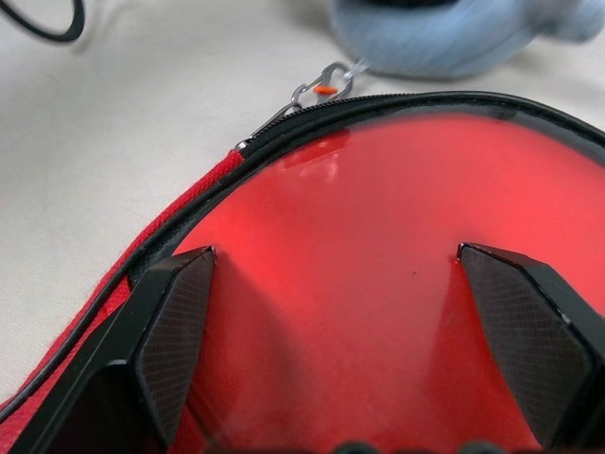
Operator: Depth to the spot at (545, 280), please. Reply in plain English.
Robot: The depth is 7.2 cm.
Operator: Is the spot at (142, 235) in excess of 6.5 cm from the lens? Return a boolean.
Robot: True
Operator: nearer the camera? the spot at (473, 117) or the spot at (224, 394)
Reply in plain English.
Robot: It's the spot at (224, 394).
Operator: how far is the spot at (224, 394) from the spot at (497, 373) in real life
Reply in plain English.
Robot: My estimate is 6.4 cm.
Operator: How far does the spot at (142, 235) sit from the spot at (473, 117)? Reply in plain English.
Robot: 11.1 cm
Operator: 4 cm — is the spot at (102, 291) closer than that to the camera? Return a boolean.
Robot: False
Operator: From this vantage point, how far off is the spot at (497, 373)? Reply in plain English.
Robot: Close to 8.5 cm.
